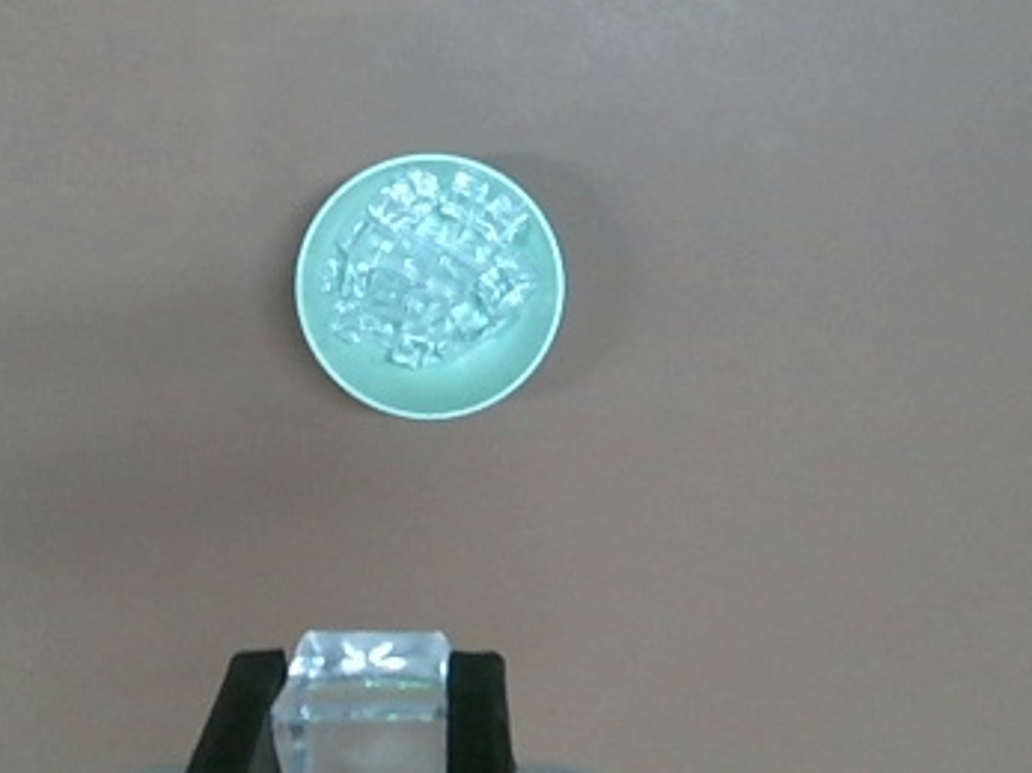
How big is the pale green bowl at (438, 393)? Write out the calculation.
Physical size ≈ 13.6 cm
Edges: (295, 286), (563, 286)
Size in pixels = 563 - 295 = 268 px
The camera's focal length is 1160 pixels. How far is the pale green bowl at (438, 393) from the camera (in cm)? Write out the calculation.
Depth = focal length × physical size / size in pixels = 1160 × 13.6 / 268 = 58.9 cm
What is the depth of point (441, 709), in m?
0.14
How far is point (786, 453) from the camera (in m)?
0.65
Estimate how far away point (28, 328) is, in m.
0.63
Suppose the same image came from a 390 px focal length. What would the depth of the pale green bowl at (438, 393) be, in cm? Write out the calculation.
Depth = focal length × physical size / size in pixels = 390 × 13.6 / 268 = 19.8 cm
